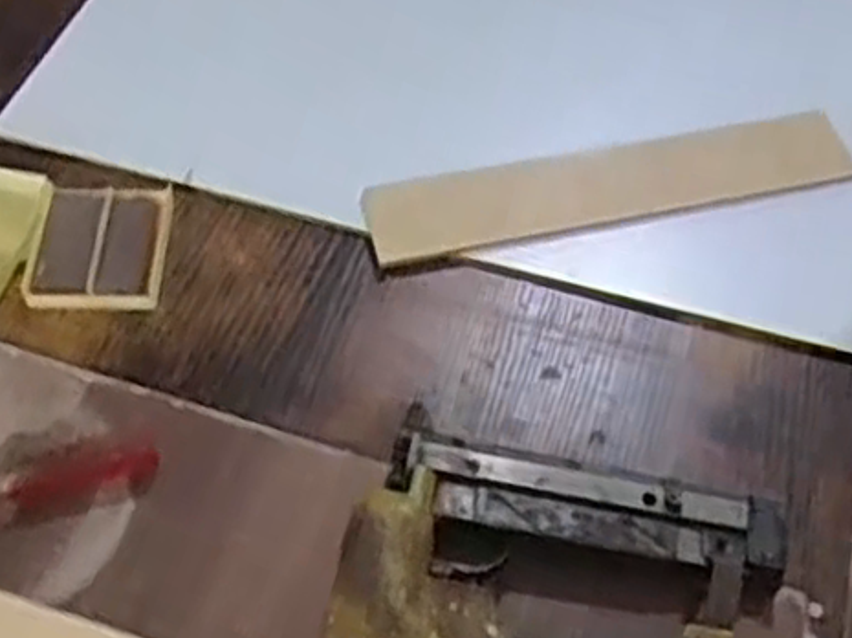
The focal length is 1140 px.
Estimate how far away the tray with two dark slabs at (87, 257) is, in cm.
60.5
